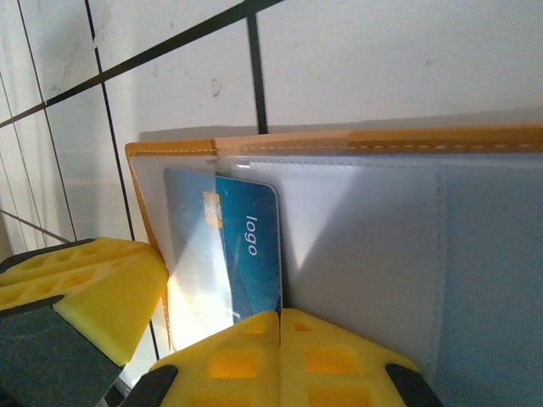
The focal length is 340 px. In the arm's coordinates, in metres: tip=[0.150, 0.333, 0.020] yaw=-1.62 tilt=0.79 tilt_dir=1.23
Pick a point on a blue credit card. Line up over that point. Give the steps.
Blue credit card: pixel (223, 218)
Going straight down, the gripper lands at: (299, 317)
Offset right in the picture ≈ -0.023 m
Offset up in the picture ≈ 0.028 m
Picture right, in the arm's axes = (cos(yaw), sin(yaw)) = (cos(-1.62), sin(-1.62)) = (-0.049, -0.999)
Picture up, in the arm's axes = (-sin(yaw), cos(yaw)) = (0.999, -0.049)
Move = offset right × picture right + offset up × picture up = -0.023 × (-0.049, -0.999) + 0.028 × (0.999, -0.049) = (0.029, 0.022) m
Target = tip + move = (0.150, 0.333) + (0.029, 0.022) = (0.179, 0.355) m
Length of the move = √(0.029² + 0.022²) = 0.036 m
Lined up before moving (within 0.02 m)? 0.036 ≥ 0.02, so no
